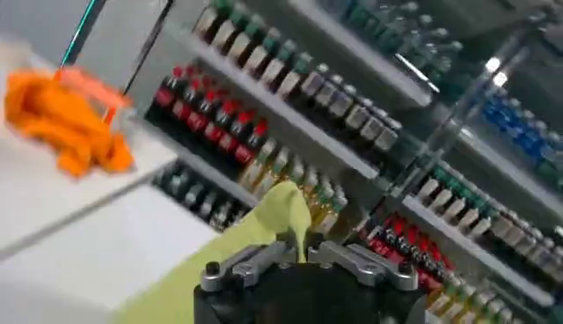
Input: How far does point (426, 122) lie from the point of view of this shot (meters)?
Output: 1.066 m
Input: Measure how far point (159, 130) and point (323, 119) are from each other. Give it in meters.
Output: 0.625 m
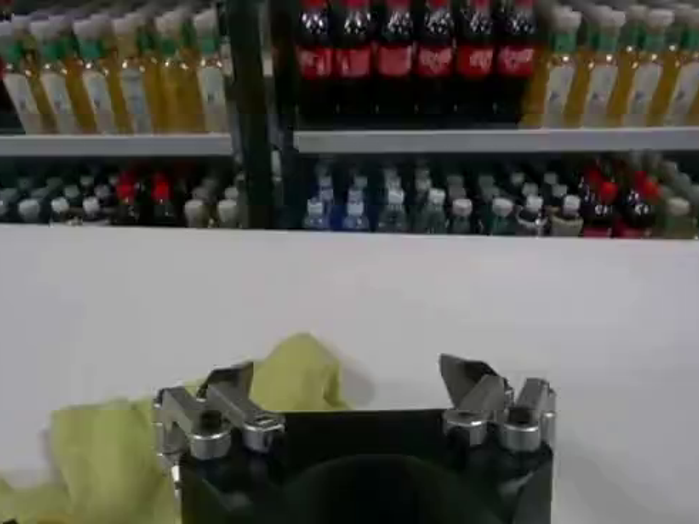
Input: How far does point (141, 261) lie from the point of view of this shot (meters)?
Output: 0.375 m
Input: Measure how far point (544, 251) and the raised sleeve at (298, 373) are from each other. Give it in meters.
Output: 0.238 m
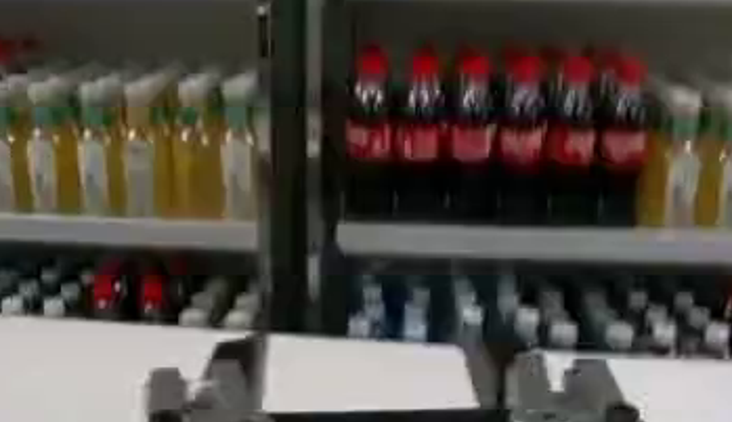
Input: How far does point (592, 211) lie from the point of view of this shot (meters)?
Output: 1.000 m
Input: Measure how far point (280, 215) and point (657, 114) are from each other. Give it in meters.
Output: 0.552 m
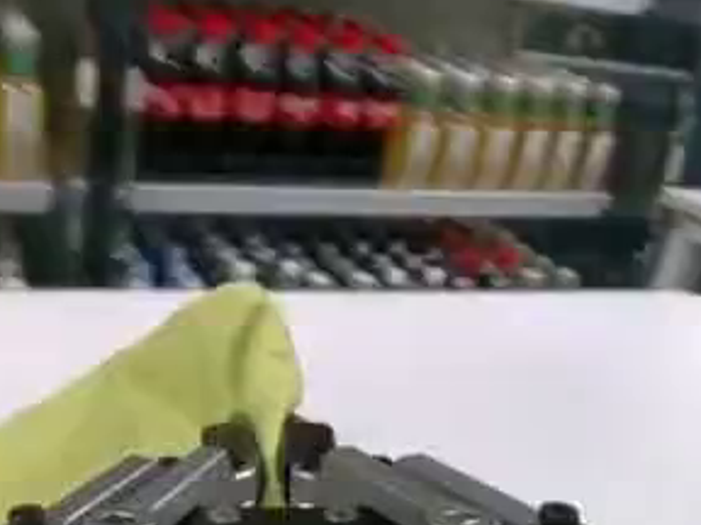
Input: How far does point (120, 149) lie from the point of view of this shot (meters)?
Output: 0.973 m
Input: Measure how far point (120, 149) and point (281, 57) are from each other. Give it in meters.
Output: 0.316 m
